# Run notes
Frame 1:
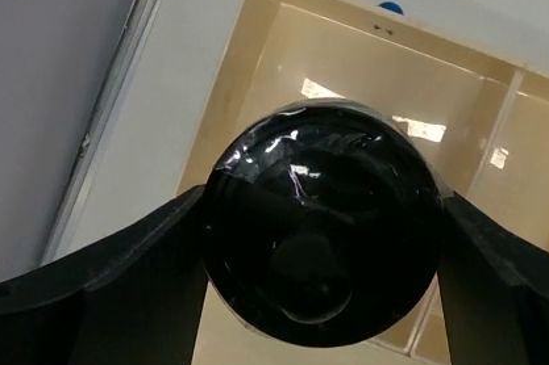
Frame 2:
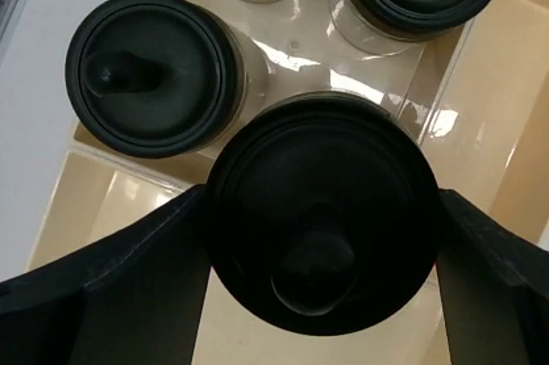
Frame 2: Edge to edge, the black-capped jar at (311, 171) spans sixty-three millimetres.
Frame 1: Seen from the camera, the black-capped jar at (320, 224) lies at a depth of one hundred fourteen millimetres.
